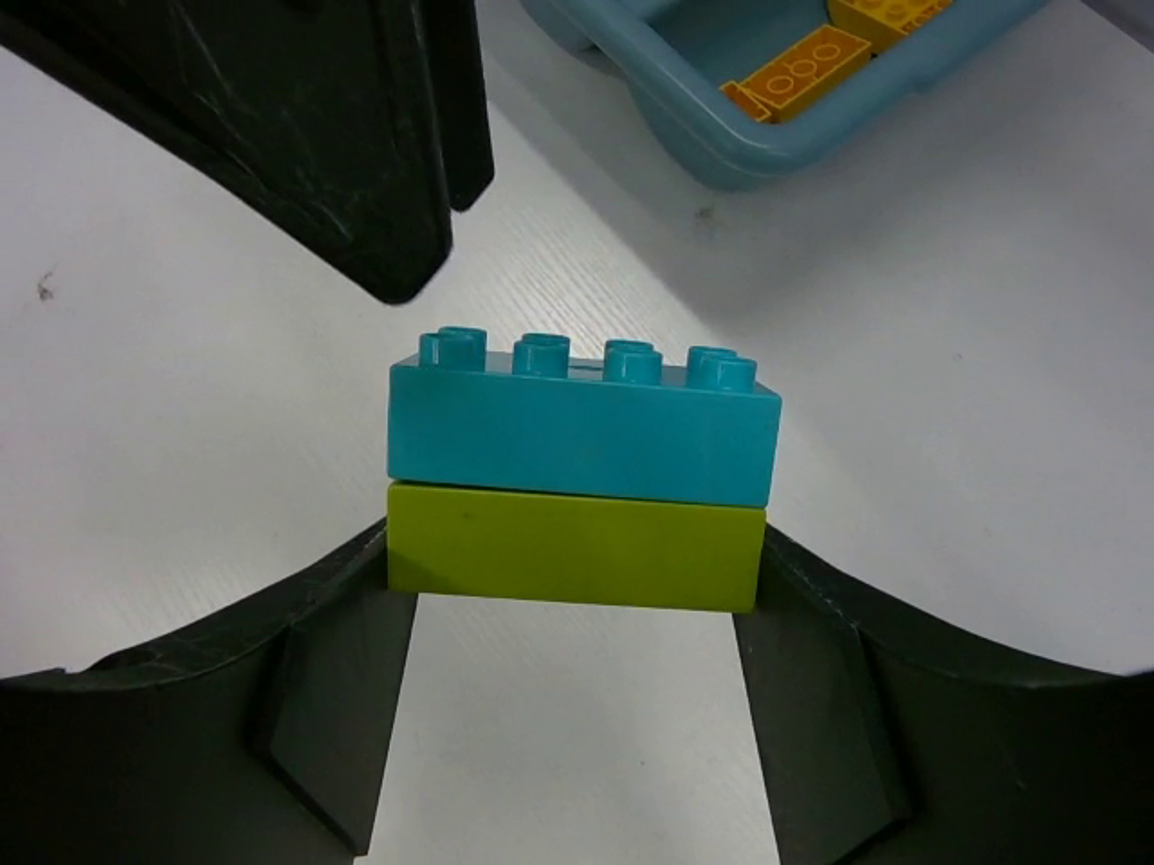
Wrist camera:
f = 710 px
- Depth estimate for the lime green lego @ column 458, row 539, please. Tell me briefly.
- Around 0.120 m.
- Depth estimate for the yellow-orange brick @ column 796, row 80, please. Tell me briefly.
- Around 0.361 m.
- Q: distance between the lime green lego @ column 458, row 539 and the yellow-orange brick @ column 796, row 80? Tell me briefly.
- Best guess: 0.339 m.
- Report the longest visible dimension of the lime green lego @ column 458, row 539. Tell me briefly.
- Somewhere around 0.063 m.
